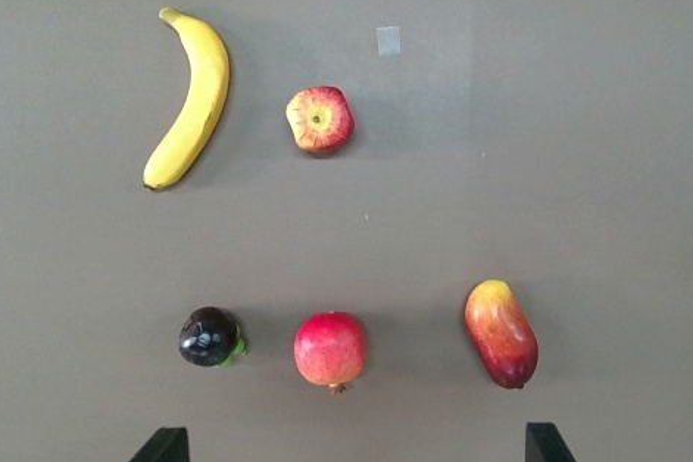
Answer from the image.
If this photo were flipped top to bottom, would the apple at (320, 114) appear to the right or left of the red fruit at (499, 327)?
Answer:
left
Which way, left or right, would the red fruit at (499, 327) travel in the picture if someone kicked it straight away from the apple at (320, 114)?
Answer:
right
